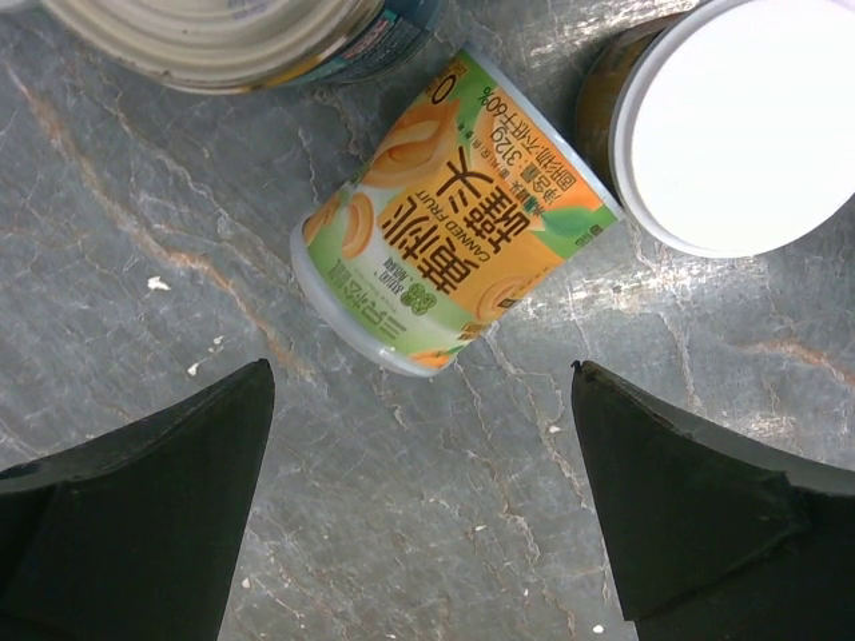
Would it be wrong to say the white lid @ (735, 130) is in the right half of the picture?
no
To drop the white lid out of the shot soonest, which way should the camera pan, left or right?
left
